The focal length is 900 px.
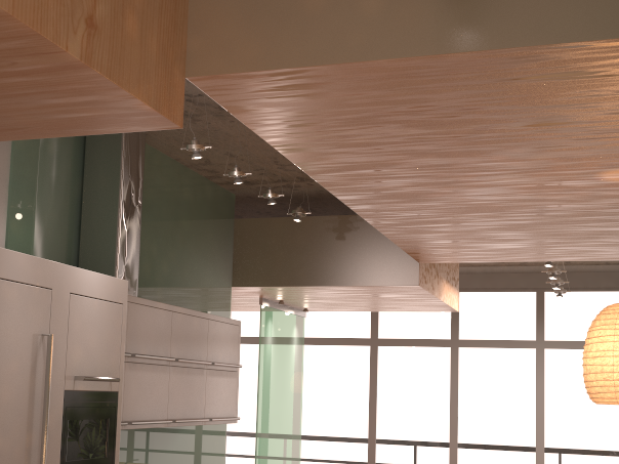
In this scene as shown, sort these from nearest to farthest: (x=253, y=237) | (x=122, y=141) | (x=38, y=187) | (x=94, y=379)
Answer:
(x=94, y=379)
(x=38, y=187)
(x=122, y=141)
(x=253, y=237)

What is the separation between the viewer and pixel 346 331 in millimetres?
11653

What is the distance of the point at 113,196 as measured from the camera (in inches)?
203

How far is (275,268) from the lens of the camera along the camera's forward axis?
24.2ft

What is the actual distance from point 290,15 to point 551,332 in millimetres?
8689

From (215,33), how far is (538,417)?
28.8 ft

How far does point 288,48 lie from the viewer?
9.64ft

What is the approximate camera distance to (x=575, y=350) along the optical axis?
10780 mm

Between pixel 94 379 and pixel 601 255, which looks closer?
pixel 94 379

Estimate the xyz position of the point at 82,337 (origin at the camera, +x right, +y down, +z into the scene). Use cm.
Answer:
(-100, 47, 394)

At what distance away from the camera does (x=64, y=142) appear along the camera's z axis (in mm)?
5138

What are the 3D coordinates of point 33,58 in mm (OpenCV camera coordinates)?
(-731, -457, 2403)

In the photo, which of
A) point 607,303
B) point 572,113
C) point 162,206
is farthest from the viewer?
point 607,303

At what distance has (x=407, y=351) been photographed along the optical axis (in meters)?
11.4

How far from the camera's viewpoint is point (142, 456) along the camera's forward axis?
232 inches

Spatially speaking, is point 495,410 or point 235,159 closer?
point 235,159

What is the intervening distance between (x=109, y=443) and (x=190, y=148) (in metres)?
1.52

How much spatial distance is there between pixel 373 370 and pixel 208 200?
5.08 m

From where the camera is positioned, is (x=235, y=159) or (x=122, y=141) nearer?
(x=122, y=141)

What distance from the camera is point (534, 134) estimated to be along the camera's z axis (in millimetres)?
3579

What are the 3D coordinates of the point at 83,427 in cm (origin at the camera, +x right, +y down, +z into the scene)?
(-100, 87, 393)

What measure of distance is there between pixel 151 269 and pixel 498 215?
2367mm

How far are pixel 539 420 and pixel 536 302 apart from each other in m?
1.41
